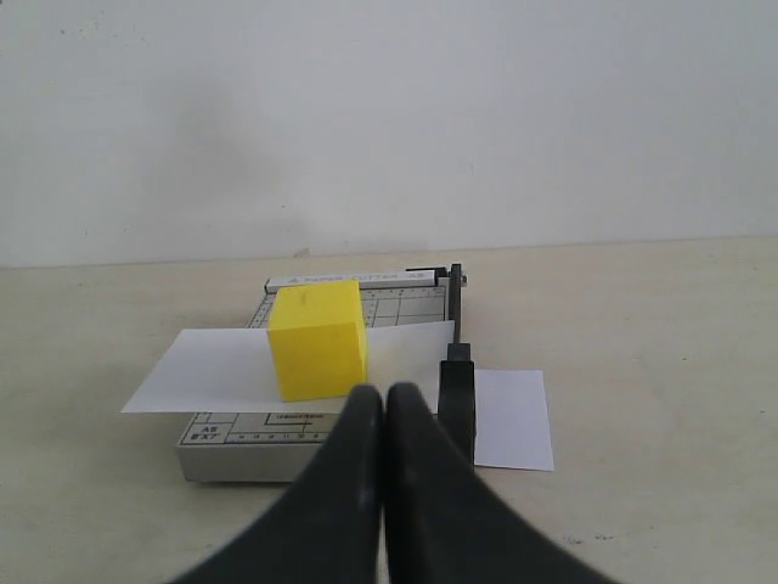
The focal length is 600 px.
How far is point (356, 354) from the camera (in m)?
0.40
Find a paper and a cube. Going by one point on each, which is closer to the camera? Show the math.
Paper: at (214, 370), depth ≈ 46.3 cm
Cube: at (317, 335), depth ≈ 39.2 cm
Depths: 39.2 < 46.3
Closer to the camera: cube
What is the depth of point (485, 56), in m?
0.59
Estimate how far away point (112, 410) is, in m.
0.50
